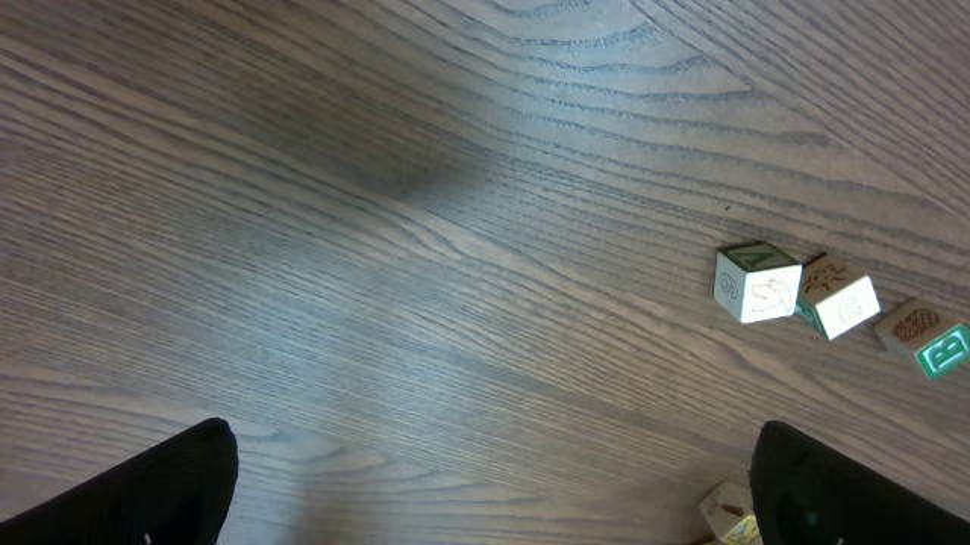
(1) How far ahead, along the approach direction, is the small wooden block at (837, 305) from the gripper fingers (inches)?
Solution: 6.1
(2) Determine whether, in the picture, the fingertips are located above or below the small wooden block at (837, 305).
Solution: below
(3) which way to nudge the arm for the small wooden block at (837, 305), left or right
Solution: right
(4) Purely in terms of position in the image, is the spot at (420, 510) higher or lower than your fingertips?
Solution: lower
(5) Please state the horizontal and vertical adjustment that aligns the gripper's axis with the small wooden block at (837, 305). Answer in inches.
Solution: 7.4 to the right and 2.3 down
